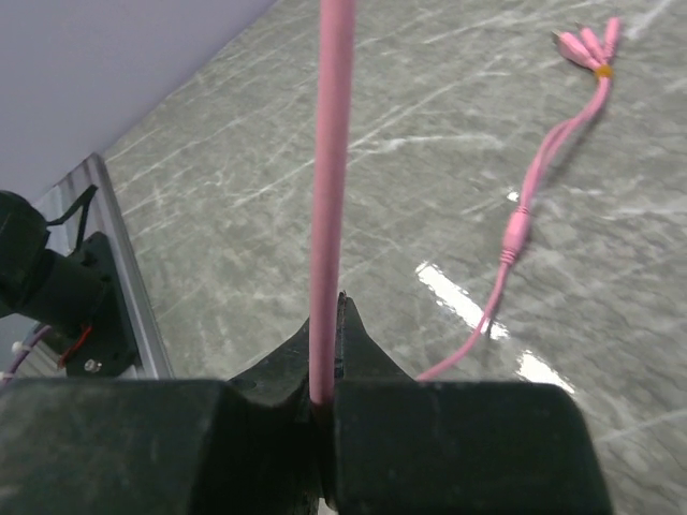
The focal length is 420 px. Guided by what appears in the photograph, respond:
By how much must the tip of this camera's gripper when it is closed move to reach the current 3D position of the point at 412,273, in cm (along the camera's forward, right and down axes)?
(14.2, 4.8, -0.6)

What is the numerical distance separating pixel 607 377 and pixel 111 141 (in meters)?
0.671

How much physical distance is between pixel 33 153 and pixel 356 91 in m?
0.471

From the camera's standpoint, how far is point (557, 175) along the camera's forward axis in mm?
282

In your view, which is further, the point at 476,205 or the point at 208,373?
the point at 208,373

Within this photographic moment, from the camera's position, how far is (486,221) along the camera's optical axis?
28.7 centimetres

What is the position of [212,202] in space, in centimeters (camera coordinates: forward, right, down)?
(43.3, -14.3, -5.4)

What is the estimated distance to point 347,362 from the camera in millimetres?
88

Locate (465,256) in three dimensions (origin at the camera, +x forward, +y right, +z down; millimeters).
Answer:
(281, 76, 1)

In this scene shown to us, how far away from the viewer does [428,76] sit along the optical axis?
0.386 metres

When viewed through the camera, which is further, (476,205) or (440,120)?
(440,120)

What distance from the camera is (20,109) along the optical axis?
0.540 m

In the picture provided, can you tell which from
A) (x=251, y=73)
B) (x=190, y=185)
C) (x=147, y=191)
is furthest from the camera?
(x=251, y=73)

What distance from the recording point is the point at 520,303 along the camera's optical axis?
0.250 metres

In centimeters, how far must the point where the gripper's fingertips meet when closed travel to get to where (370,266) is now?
16.1

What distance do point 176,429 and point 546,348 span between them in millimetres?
237

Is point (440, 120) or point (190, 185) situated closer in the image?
point (440, 120)

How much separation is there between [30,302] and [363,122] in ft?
1.087

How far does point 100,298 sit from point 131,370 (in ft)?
0.300

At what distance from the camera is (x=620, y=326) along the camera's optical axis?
0.727ft

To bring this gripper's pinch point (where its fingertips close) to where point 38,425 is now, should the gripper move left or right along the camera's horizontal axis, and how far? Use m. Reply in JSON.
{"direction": "left", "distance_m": 0.019}

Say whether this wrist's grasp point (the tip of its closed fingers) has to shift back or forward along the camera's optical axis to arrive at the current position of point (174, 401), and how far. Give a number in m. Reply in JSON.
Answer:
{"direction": "back", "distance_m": 0.116}

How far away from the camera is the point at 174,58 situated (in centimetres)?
59.6

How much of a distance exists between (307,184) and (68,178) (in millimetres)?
438

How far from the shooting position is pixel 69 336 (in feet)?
1.321

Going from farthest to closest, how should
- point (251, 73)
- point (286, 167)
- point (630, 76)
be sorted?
point (251, 73) → point (286, 167) → point (630, 76)

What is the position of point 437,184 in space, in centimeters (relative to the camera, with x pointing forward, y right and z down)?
(32.1, 6.5, -5.4)
